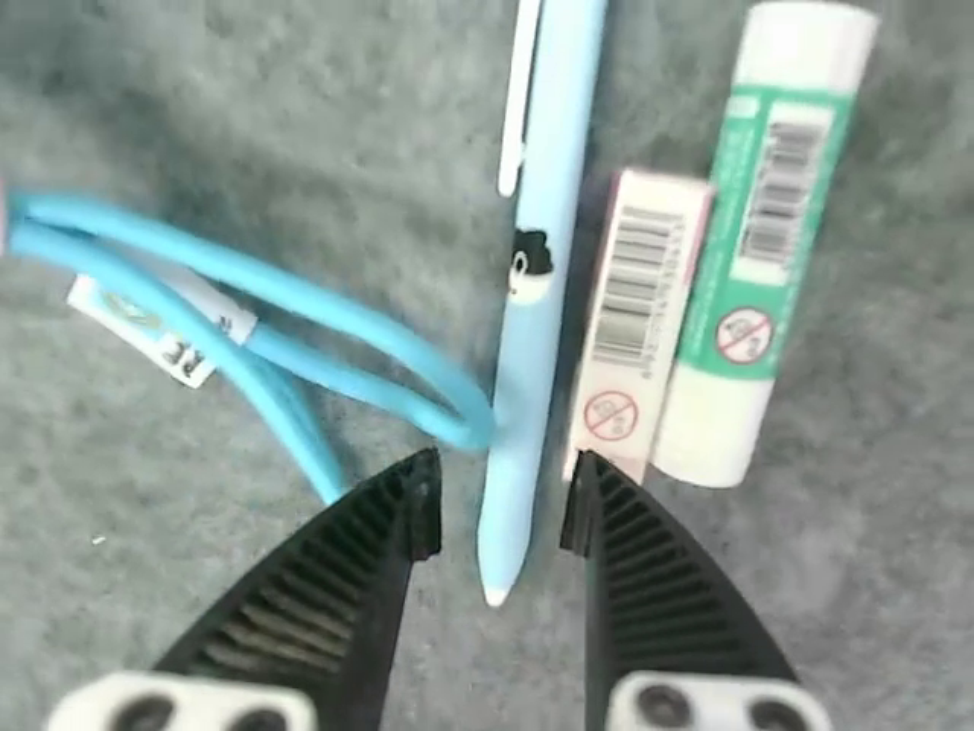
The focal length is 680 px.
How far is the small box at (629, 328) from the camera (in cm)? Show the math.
True size ~ 1.8 cm
Edge pixels: (587, 319), (678, 339)
Size in pixels = sqrt((678 - 587)**2 + (339 - 319)**2) = 93 px
Depth = focal length * true size / size in pixels = 680 * 1.8 / 93 = 13.2 cm
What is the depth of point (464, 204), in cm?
13.4
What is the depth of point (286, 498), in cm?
15.6
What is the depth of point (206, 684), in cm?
7.5
